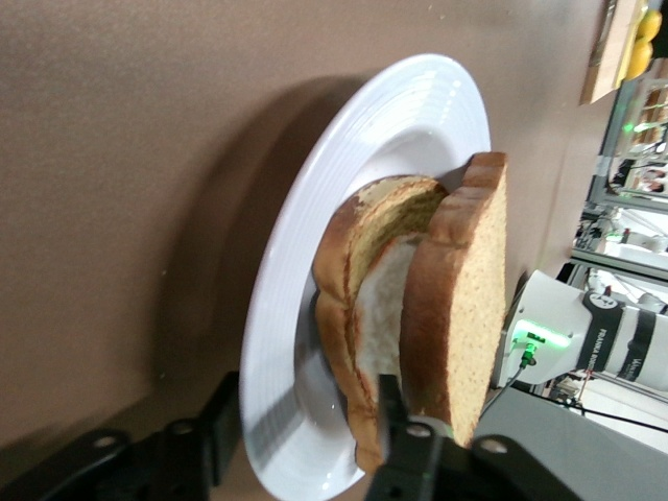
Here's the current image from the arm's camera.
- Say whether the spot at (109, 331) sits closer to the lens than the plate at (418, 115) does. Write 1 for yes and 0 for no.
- 1
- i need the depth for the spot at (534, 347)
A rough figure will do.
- Estimated at 65 cm.
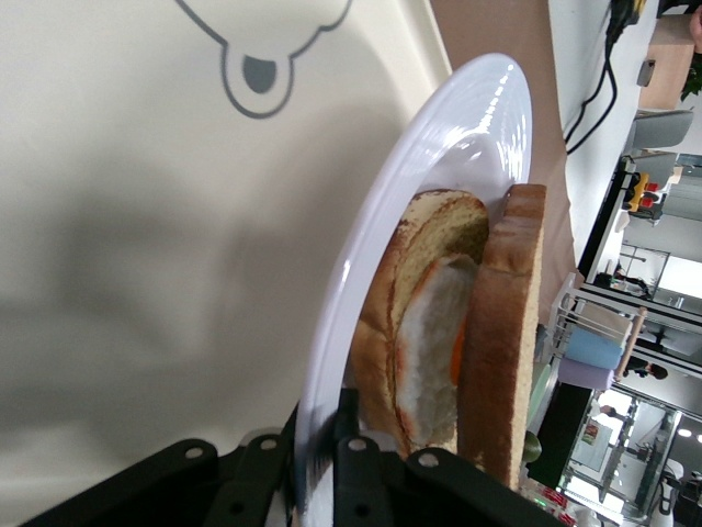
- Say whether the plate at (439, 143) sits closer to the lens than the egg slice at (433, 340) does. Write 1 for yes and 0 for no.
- 1
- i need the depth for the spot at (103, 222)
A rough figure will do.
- Estimated at 13 cm.
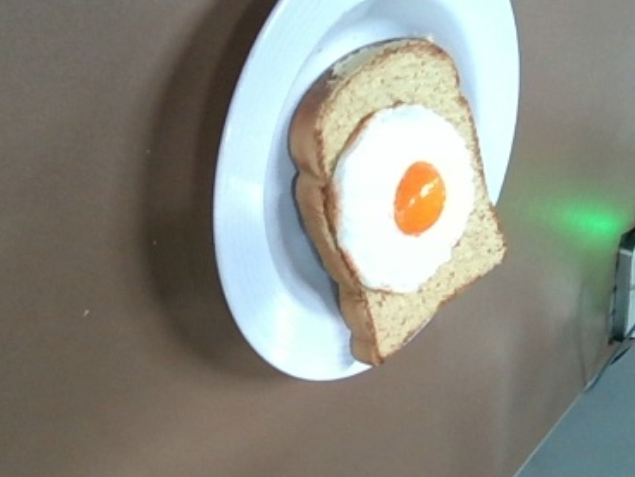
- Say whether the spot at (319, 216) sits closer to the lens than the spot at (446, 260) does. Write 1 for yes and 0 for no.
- 1
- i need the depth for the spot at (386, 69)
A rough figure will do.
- Estimated at 31 cm.
